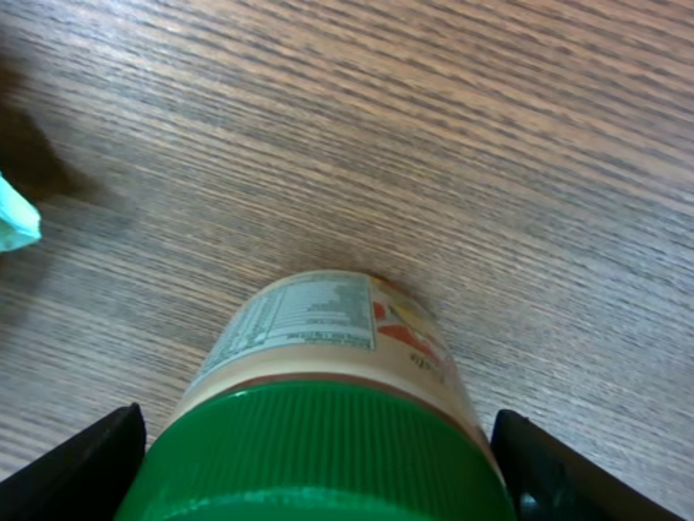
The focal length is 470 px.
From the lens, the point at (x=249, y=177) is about 125 mm away.
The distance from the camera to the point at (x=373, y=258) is 131 mm.
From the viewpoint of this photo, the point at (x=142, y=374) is 143 mm away.
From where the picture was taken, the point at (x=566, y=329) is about 136 mm away.
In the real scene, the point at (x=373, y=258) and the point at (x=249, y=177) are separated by 40 mm, point to point.
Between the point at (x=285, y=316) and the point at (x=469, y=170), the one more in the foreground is the point at (x=285, y=316).
